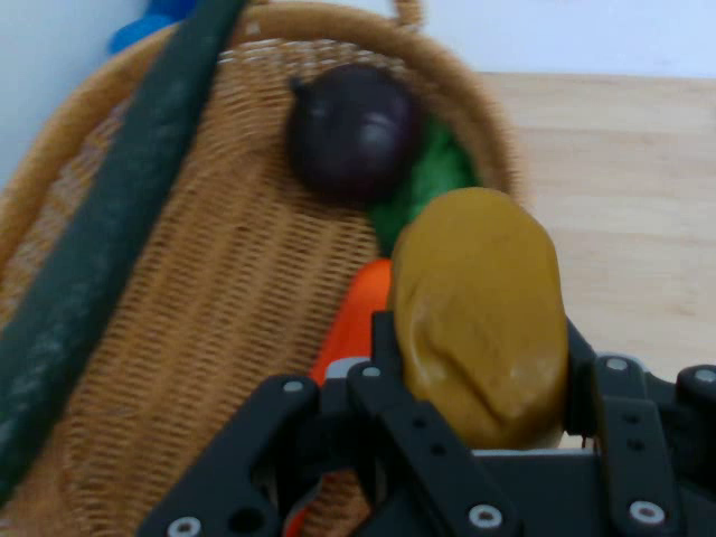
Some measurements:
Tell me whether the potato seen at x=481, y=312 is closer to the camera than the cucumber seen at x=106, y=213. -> Yep
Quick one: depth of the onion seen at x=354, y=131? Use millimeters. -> Approximately 376 millimeters
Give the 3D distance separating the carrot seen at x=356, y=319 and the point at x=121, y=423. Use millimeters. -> Approximately 146 millimeters
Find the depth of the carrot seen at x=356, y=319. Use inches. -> Approximately 13.3 inches
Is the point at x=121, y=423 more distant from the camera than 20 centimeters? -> Yep
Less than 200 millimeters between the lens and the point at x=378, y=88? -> Nope
